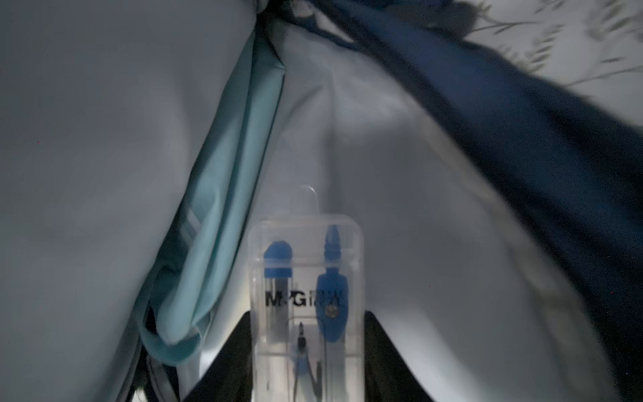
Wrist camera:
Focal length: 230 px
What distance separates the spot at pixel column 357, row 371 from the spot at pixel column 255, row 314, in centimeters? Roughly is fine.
4 cm.

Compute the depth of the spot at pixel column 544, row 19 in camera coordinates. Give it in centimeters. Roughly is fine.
9 cm.

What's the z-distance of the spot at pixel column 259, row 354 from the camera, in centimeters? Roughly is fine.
7 cm.

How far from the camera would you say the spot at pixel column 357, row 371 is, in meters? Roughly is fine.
0.07 m.

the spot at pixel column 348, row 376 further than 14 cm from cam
No.

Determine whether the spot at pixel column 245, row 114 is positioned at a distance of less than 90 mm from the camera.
No.

